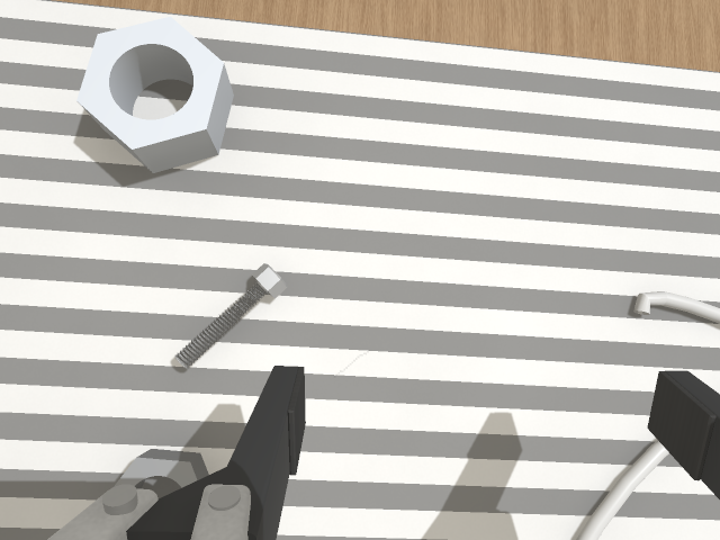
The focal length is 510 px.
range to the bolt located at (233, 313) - 158 millimetres
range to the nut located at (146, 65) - 165 millimetres
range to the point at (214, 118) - 158 millimetres
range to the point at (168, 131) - 151 millimetres
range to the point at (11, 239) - 162 millimetres
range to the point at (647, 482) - 168 millimetres
